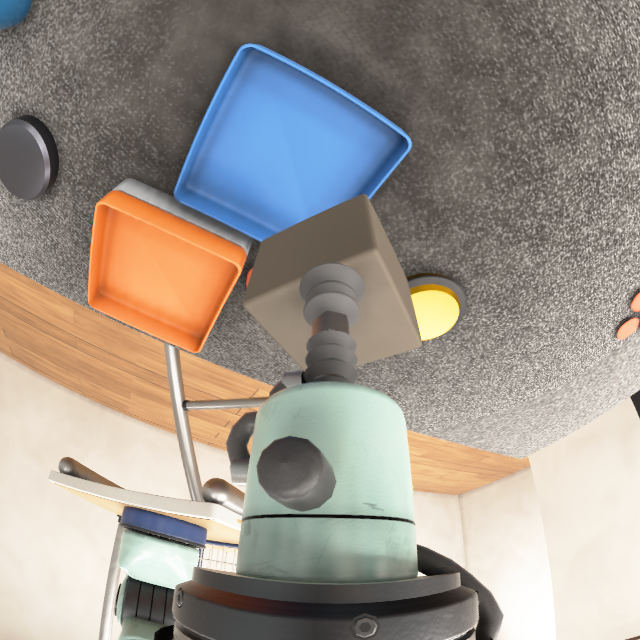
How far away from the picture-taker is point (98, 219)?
26.1cm

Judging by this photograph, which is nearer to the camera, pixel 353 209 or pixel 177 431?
pixel 353 209

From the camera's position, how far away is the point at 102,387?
208.5cm

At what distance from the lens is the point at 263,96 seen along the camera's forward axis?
0.761 feet

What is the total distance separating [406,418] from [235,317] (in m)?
0.394

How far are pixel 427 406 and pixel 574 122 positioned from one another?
0.516 metres

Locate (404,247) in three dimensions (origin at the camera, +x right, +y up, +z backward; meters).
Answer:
(0.092, 0.079, -0.342)

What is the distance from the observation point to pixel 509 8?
0.500 ft

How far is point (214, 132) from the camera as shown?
254 millimetres

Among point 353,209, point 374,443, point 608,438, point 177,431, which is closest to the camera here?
point 374,443

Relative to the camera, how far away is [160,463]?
2318 millimetres

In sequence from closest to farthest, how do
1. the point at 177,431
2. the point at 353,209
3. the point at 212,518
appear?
the point at 353,209, the point at 212,518, the point at 177,431

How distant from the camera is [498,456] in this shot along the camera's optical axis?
279.2cm

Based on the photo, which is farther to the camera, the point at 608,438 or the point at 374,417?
the point at 608,438

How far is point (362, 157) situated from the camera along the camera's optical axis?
0.889 ft

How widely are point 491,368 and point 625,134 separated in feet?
1.339

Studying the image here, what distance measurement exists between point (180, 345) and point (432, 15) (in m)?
0.438

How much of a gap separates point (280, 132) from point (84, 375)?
2511mm

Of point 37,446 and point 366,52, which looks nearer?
point 366,52

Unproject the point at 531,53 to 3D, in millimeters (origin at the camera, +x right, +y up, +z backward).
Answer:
(187, 236, -178)

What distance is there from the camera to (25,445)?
5.547 ft

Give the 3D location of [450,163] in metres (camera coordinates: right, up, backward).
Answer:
(0.124, 0.148, -0.270)

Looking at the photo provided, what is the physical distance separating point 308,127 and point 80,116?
0.241 m
